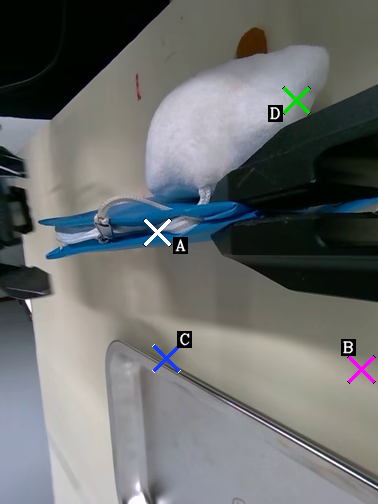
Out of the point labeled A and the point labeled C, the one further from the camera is the point labeled C.
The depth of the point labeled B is 5 inches.
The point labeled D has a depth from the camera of 4 inches.
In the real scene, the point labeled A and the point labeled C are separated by 7 inches, point to point.
